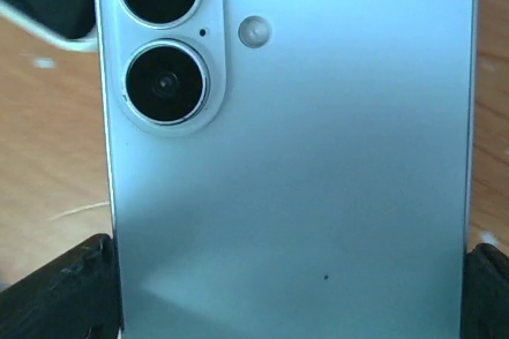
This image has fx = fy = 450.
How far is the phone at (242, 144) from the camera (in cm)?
8.6
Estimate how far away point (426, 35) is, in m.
0.08
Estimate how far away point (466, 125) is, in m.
0.09
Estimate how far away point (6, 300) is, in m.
0.07
